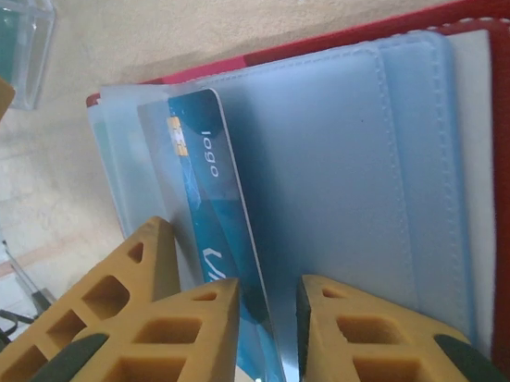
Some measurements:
Q: need to line up on the blue card seen at [195, 121], how much each way
A rough figure will do.
A: left: 19 millimeters, up: 41 millimeters
Q: Need depth of the blue card seen at [195, 121] from the camera. A rough figure will do.
A: 90 millimeters
